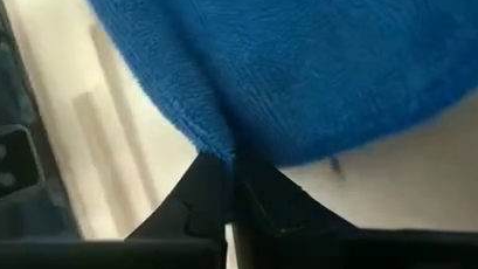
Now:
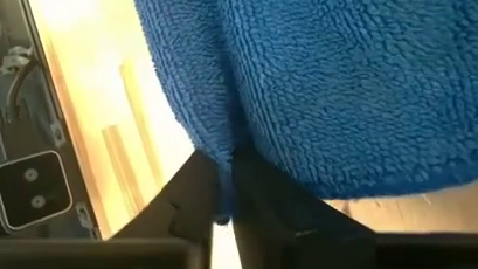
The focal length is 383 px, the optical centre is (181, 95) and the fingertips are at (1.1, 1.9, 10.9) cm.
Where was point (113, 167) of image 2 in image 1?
[87, 140]
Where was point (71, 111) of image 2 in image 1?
[40, 81]
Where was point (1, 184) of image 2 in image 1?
out of view
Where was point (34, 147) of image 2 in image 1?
[1, 121]
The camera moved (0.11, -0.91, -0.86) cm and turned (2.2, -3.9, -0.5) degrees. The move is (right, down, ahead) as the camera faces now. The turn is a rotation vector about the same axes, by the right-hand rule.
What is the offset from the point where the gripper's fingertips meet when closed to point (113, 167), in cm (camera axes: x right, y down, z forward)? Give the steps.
Match in image 1: (87, 140)
Lens distortion: small
Without the rotation = (87, 140) rotated by (-2.2, 3.9, 0.5) degrees = (113, 154)
Parallax in y = 154 − 167 = -13 px
Pixels from centre = 154 − 95 = 59 px
Depth = (focal length × move down − pixels from centre × move ahead) ÷ parallax = (383 × (-0.91) − 59 × (-0.86)) ÷ (-13) = (-348.53 − (-50.74)) ÷ (-13) = -297.79 ÷ (-13) = 22.9 cm
Right of the camera = (x − centre x) × depth ÷ focal length = (113 − 181) × 22.9 ÷ 383 = -4.1 cm
Down from the camera = (y − centre y) × depth ÷ focal length = (167 − 95) × 22.9 ÷ 383 = 4.3 cm
From the fingertips = (right, down, depth) − fingertips = (-4.1, 4.3, 22.9) − (1.1, 1.9, 10.9) = (-5.2, 2.4, 12.0) cm
If I closed now, would that point be between the fingertips? no
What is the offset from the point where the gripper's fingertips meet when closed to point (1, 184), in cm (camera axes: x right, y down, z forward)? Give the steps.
Match in image 1: out of view, so can't triangulate
Depth by eye ≈ 24.3 cm
Right of the camera = (x − centre x) × depth ÷ focal length = (1 − 181) × 24.3 ÷ 383 = -11.4 cm
Down from the camera = (y − centre y) × depth ÷ focal length = (184 − 95) × 24.3 ÷ 383 = 5.6 cm
From the fingertips = (right, down, depth) − fingertips = (-11.4, 5.6, 24.3) − (1.1, 1.9, 10.9) = (-12.5, 3.7, 13.4) cm
If I closed now, would that point be between the fingertips? no
